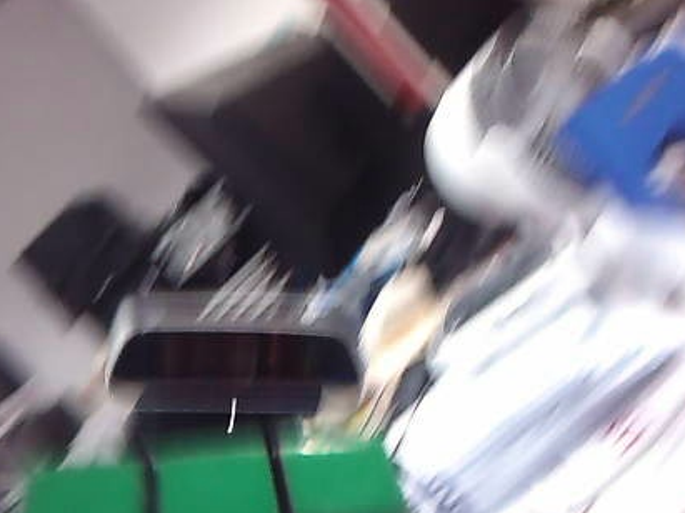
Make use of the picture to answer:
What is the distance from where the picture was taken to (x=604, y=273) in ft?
2.618

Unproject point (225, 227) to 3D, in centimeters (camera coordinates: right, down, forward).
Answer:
(-49.9, -12.5, 321.0)

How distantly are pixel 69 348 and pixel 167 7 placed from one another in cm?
162.8

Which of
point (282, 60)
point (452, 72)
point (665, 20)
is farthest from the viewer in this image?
point (452, 72)

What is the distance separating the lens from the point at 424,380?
2.965 ft

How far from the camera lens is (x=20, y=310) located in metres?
3.446

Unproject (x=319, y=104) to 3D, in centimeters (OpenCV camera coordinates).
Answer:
(-3.9, -25.6, 126.6)

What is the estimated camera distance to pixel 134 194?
345.6cm

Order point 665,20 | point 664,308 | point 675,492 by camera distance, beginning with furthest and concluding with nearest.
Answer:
point 665,20 > point 664,308 > point 675,492

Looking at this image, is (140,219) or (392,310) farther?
(140,219)

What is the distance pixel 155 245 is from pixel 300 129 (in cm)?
222.4

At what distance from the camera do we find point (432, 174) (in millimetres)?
1320

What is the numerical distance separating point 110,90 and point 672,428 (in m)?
3.332

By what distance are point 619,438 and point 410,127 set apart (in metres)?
0.919

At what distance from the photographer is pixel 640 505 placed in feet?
1.660

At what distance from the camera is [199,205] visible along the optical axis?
127.90 inches

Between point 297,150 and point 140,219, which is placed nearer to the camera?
point 297,150

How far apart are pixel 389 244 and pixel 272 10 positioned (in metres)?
2.005

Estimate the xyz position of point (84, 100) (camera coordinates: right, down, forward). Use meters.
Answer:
(-1.207, -0.729, 3.465)

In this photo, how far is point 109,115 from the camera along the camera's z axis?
3.463 m

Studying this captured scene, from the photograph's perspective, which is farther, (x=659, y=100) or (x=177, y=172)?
(x=177, y=172)

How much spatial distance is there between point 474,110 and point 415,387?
332 mm

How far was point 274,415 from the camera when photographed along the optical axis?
0.214 meters
